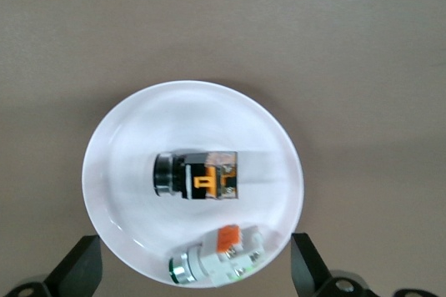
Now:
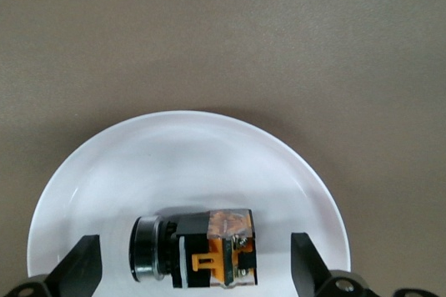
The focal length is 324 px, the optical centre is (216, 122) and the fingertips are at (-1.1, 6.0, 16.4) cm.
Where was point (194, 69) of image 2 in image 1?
[199, 51]
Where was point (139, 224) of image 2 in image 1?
[159, 158]
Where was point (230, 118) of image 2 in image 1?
[223, 87]
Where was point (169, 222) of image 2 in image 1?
[179, 157]
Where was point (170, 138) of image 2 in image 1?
[180, 99]
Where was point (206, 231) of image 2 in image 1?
[204, 162]
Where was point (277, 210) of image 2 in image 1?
[254, 152]
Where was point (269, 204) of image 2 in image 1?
[249, 148]
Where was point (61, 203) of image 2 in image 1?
[104, 143]
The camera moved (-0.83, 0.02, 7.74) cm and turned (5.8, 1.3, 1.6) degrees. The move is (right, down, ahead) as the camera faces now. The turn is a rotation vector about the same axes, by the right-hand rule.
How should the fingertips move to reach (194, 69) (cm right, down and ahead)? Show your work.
Match in image 1: (199, 51)
Lens distortion: small
Corrected for the turn = (199, 51) rotated by (-5.8, -1.3, -1.6) degrees = (190, 85)
Shift in y = 85 - 69 = 16 px
Pixels from centre = 85 - 122 = -37 px
Depth = (focal length × move down - pixels from centre × move ahead) / shift = (324 × 0.02 - (-37) × 7.74) / 16 = (6.48 - (-286.38)) / 16 = 292.86 / 16 = 18.3 cm
Right of the camera = (x - centre x) × depth / focal length = (194 - 216) × 18.3 / 324 = -1.2 cm
Down from the camera = (y - centre y) × depth / focal length = (69 - 122) × 18.3 / 324 = -3.0 cm
From the fingertips = (right, down, depth) - fingertips = (-1.2, -3.0, 18.3) - (-1.1, 6.0, 16.4) = (-0.1, -9.0, 1.9) cm
Between the fingers? no
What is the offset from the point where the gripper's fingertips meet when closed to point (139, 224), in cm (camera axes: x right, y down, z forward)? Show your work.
Match in image 1: (159, 158)
Lens distortion: small
Corrected for the turn = (159, 158) rotated by (-5.8, -1.3, -1.6) degrees = (152, 194)
Shift in y = 194 - 224 = -30 px
Pixels from centre = 194 - 122 = 72 px
Depth = (focal length × move down - pixels from centre × move ahead) / shift = (324 × 0.02 - 72 × 7.74) / (-30) = (6.48 - 557.28) / (-30) = -550.8 / (-30) = 18.4 cm
Right of the camera = (x - centre x) × depth / focal length = (139 - 216) × 18.4 / 324 = -4.4 cm
Down from the camera = (y - centre y) × depth / focal length = (224 - 122) × 18.4 / 324 = 5.8 cm
From the fingertips = (right, down, depth) - fingertips = (-4.4, 5.8, 18.4) - (-1.1, 6.0, 16.4) = (-3.3, -0.2, 2.0) cm
Between the fingers? no
